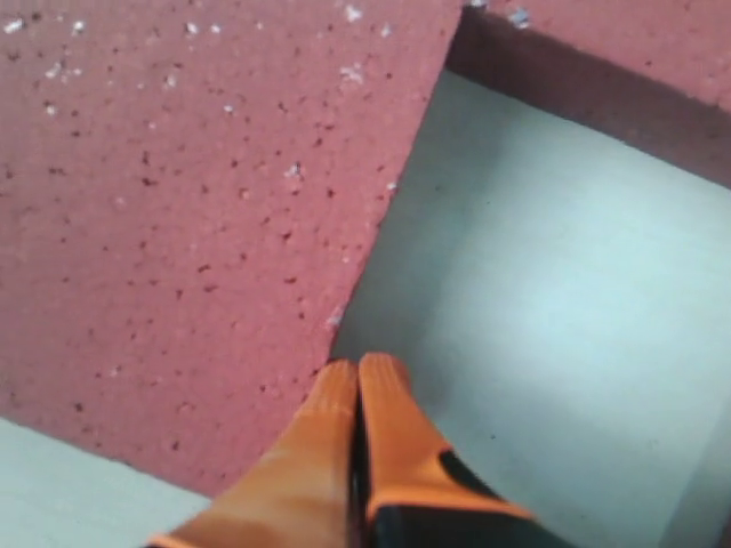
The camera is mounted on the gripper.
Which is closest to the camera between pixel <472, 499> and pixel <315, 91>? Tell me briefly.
Looking at pixel <472, 499> and pixel <315, 91>, the camera sits closer to pixel <472, 499>.
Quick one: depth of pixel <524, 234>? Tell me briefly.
From where the picture was taken, pixel <524, 234> is about 16.4 cm away.
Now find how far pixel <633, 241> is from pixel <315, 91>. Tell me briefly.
The distance from pixel <315, 91> to pixel <633, 241> is 10.5 cm.
